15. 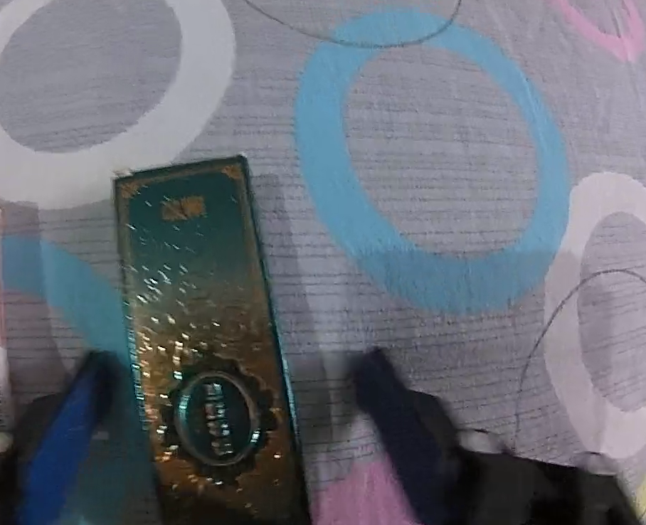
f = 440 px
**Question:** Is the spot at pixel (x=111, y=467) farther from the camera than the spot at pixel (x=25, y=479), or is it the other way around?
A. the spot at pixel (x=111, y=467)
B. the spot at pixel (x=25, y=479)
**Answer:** A

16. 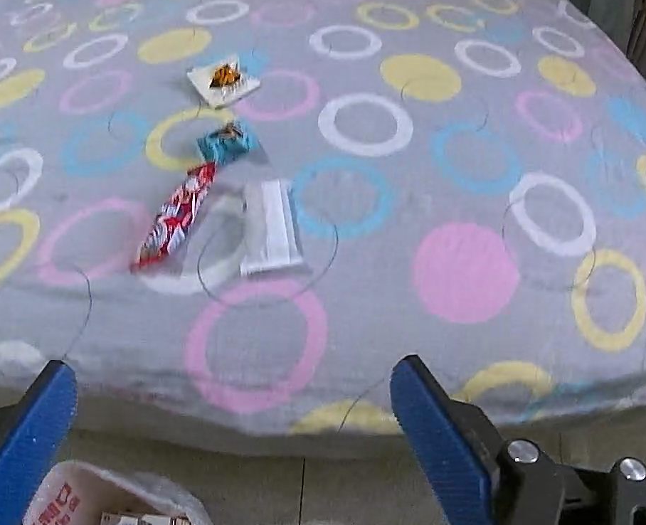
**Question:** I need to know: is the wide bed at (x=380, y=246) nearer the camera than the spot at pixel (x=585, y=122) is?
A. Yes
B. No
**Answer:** A

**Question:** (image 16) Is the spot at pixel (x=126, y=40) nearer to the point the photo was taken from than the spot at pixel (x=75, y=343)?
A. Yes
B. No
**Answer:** B

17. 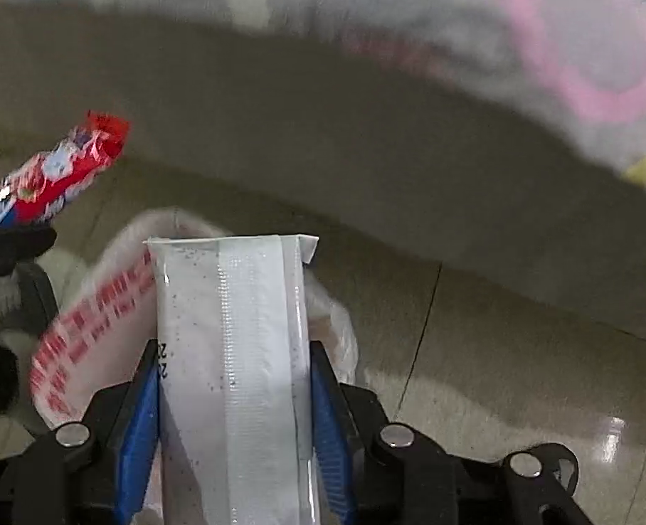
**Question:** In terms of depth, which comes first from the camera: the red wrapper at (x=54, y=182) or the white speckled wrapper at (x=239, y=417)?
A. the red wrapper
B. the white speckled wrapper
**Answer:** B

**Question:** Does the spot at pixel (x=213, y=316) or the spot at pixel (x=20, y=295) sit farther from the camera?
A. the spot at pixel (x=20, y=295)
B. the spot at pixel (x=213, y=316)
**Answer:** A

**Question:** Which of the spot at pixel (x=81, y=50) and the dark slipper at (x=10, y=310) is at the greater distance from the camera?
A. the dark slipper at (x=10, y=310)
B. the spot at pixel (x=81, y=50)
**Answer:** A

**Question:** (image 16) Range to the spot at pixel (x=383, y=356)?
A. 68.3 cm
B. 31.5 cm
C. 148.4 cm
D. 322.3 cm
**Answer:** B

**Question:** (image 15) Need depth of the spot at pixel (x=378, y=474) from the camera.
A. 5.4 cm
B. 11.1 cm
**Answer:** B

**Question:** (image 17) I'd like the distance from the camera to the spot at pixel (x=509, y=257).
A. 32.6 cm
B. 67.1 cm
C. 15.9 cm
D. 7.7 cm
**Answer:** A

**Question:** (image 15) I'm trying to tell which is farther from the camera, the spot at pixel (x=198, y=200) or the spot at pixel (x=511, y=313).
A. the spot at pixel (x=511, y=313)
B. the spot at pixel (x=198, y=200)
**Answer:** A

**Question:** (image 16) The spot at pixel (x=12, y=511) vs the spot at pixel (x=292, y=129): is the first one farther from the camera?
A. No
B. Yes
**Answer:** A

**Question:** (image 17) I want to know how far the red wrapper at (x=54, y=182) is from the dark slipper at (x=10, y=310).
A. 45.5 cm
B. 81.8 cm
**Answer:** A

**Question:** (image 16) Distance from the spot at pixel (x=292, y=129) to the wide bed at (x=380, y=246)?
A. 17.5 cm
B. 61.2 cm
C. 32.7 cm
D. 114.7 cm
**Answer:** A

